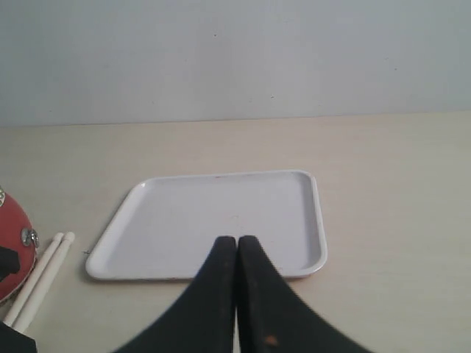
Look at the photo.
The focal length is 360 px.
Input: Going by the picture, should the drum be shifted left or right to make it more off-centre?
Output: left
Input: If the gripper's lateral error is its position minus the drum's, with leftward positive in the camera view, is that error positive or negative?
Output: negative
